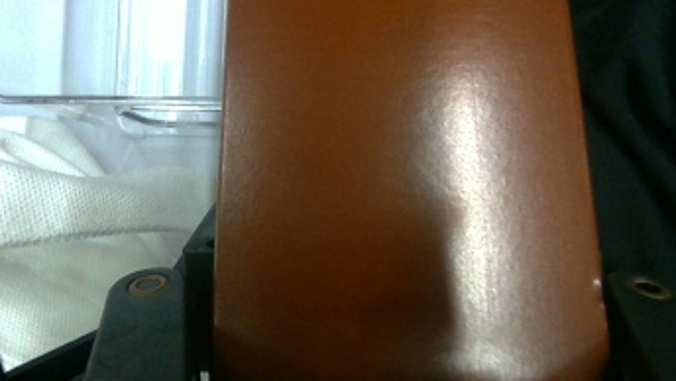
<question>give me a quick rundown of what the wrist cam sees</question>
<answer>A glossy brown rectangular object fills the middle of the view, between two dark gripper fingers. On the left there's white textured fabric with a clear plastic item above it. Dark fabric is visible on the right.</answer>
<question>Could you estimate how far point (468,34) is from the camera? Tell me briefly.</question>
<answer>Maybe 7.5 centimetres.</answer>
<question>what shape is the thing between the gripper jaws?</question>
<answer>Rectangular, box-like</answer>
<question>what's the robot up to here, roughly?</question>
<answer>Probably gripping or handling an object</answer>
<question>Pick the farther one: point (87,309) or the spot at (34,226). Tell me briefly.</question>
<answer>Point (87,309) is further.</answer>
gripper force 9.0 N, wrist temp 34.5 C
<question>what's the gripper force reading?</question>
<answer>The gripper force is 9.0 N.</answer>
